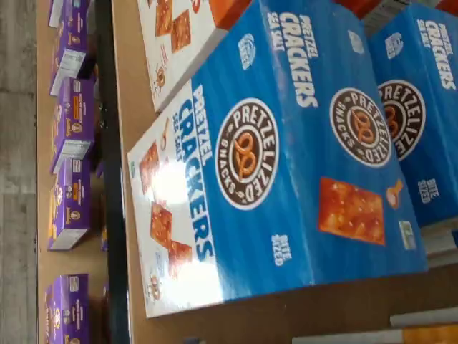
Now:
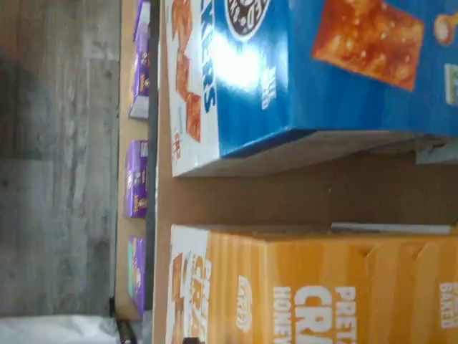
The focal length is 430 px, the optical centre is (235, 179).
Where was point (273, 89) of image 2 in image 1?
[287, 252]
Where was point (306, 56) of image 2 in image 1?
[314, 230]
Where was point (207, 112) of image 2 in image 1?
[201, 261]
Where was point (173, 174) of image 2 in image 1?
[147, 315]
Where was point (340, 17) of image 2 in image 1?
[331, 200]
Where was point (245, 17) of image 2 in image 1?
[242, 192]
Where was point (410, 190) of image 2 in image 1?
[349, 297]
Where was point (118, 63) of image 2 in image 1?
[34, 196]
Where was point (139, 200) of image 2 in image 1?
[71, 340]
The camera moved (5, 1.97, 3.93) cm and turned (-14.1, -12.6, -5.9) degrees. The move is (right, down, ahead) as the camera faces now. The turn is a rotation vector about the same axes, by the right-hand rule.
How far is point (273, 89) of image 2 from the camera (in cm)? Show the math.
Same point in image 1: (287, 252)
Lens distortion: small
With the camera's turn undone = (287, 252) rotated by (14.1, 12.6, 5.9) degrees = (383, 156)
Parallax in x = 383 − 273 = 110 px
Pixels from centre = 383 − 235 = 148 px
Depth = (focal length × move right − pixels from centre × move ahead) ÷ parallax = (430 × 5 − 148 × 3.93) ÷ 110 = (2150 − 581.64) ÷ 110 = 1568.36 ÷ 110 = 14.3 cm
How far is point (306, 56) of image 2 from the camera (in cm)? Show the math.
Same point in image 1: (314, 230)
Lens distortion: small
With the camera's turn undone = (314, 230) rotated by (14.1, 12.6, 5.9) degrees = (417, 137)
Parallax in x = 417 − 306 = 111 px
Pixels from centre = 417 − 235 = 182 px
Depth = (focal length × move right − pixels from centre × move ahead) ÷ parallax = (430 × 5 − 182 × 3.93) ÷ 111 = (2150 − 715.26) ÷ 111 = 1434.74 ÷ 111 = 12.9 cm
